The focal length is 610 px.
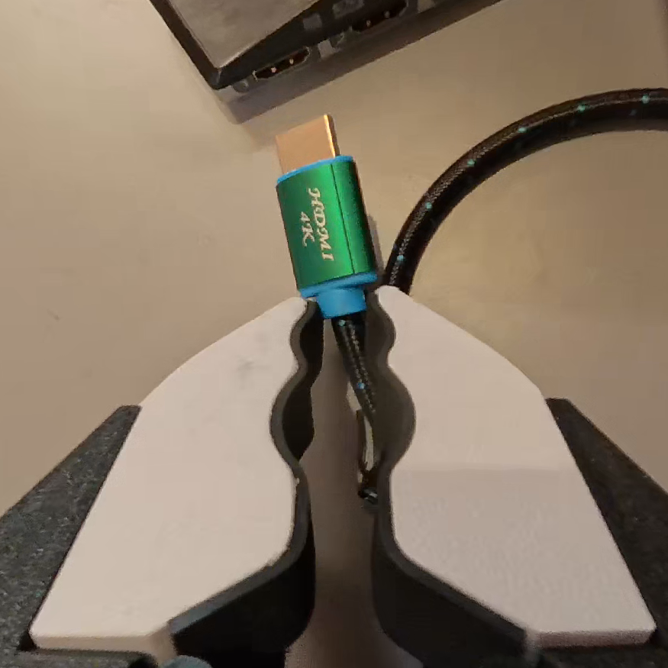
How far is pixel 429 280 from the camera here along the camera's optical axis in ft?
0.498

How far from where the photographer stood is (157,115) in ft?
0.555

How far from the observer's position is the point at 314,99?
162 mm

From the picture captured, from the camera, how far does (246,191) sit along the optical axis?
0.162m

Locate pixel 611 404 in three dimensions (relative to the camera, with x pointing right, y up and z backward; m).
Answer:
(0.065, -0.016, -0.141)

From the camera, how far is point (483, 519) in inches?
2.95

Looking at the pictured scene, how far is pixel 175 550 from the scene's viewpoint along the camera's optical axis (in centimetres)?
7.2

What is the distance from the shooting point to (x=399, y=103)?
6.23 inches

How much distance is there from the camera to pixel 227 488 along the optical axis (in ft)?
0.263

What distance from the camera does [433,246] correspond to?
0.153m
